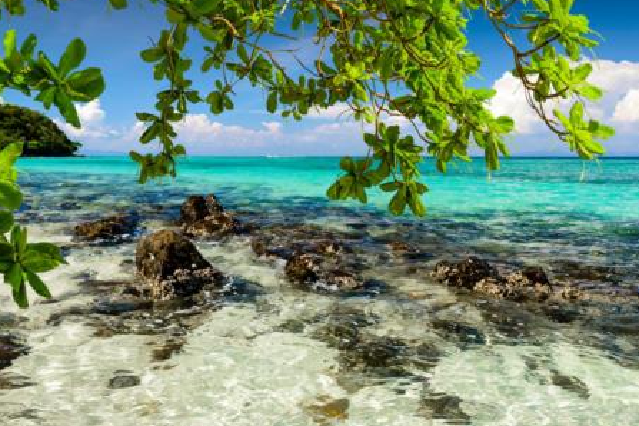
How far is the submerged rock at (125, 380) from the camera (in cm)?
531.2
